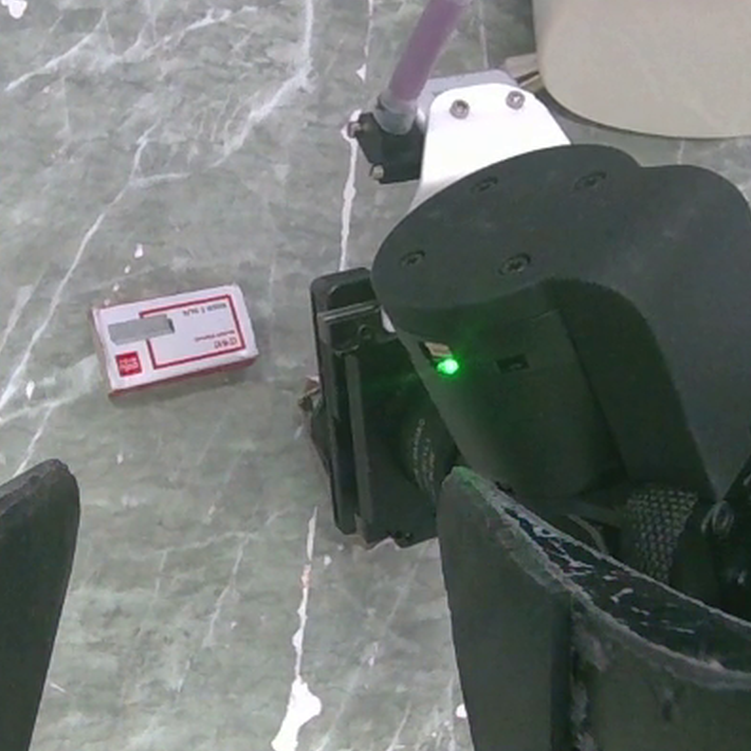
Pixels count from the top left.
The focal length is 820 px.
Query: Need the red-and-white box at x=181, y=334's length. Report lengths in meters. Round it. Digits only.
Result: 0.07
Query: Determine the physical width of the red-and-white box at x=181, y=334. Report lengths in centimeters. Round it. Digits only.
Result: 4
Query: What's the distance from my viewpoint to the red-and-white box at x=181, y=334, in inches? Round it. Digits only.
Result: 14
